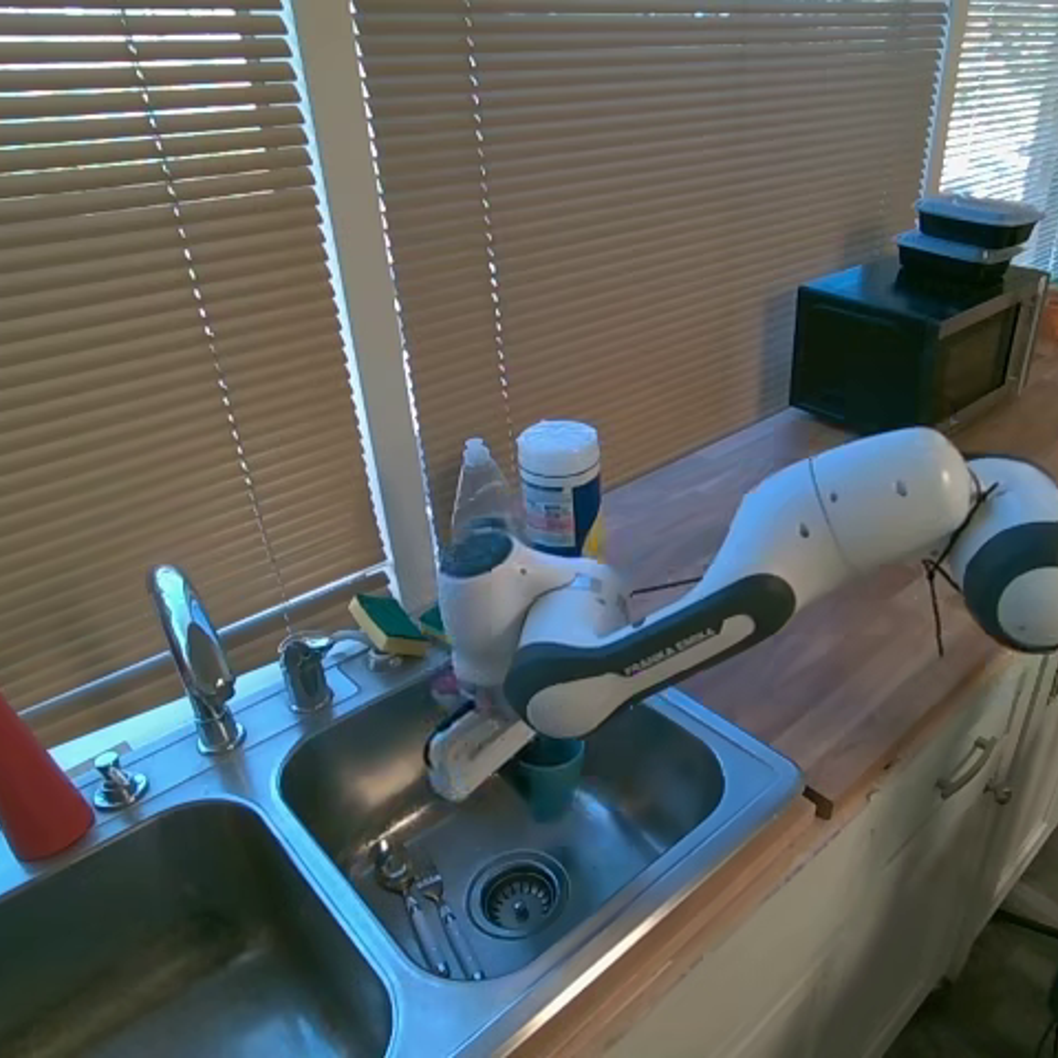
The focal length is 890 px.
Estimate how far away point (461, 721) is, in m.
0.874
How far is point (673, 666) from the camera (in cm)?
72.9
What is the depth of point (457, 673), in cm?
86.3
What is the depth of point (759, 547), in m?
0.711
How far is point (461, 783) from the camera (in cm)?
88.8
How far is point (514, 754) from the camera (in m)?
0.957
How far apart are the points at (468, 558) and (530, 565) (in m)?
0.055
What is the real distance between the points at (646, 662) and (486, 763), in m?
0.280
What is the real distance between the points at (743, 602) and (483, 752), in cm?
35.3
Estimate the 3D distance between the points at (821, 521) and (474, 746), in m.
0.422
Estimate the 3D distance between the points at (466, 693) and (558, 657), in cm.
18.1
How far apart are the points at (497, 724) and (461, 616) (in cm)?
15.8
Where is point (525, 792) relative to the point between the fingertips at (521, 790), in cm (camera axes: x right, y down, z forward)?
0.7, -0.1, -1.2
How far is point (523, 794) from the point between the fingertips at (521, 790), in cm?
1.5
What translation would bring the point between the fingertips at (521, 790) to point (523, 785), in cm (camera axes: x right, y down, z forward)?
0.5, -1.1, -2.1
